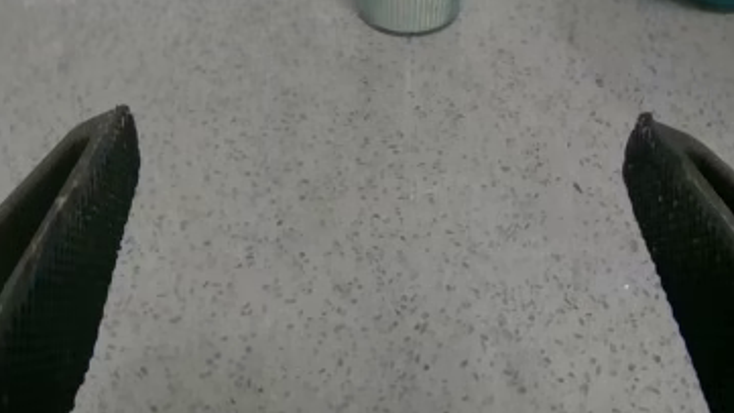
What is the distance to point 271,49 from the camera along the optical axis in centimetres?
43.4

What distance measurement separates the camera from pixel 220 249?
0.325m

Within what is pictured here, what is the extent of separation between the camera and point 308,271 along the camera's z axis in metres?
0.317

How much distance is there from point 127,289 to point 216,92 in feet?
0.485

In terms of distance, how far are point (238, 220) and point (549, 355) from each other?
0.529 feet

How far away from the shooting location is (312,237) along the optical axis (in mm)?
330

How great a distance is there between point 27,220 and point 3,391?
25 millimetres

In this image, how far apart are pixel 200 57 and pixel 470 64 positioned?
17.8cm

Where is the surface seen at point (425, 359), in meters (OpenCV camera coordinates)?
(0.025, 0.064, 0.287)

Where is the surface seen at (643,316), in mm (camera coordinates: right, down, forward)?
(121, 48, 300)

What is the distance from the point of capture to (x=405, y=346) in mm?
291

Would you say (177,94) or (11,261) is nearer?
(11,261)

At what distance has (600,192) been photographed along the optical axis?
34.7cm

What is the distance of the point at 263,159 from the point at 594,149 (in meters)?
0.183

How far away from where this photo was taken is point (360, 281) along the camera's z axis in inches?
12.33

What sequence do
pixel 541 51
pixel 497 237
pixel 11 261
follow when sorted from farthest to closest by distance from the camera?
pixel 541 51
pixel 497 237
pixel 11 261

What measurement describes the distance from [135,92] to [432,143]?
7.52 inches

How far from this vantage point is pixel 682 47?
1.393ft

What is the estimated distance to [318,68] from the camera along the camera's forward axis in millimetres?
419

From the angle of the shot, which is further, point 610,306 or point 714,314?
point 610,306

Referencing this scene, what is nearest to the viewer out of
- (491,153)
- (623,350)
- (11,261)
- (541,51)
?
(11,261)

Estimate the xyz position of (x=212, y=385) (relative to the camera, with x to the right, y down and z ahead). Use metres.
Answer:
(-0.066, 0.075, 0.279)

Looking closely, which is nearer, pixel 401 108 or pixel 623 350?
pixel 623 350
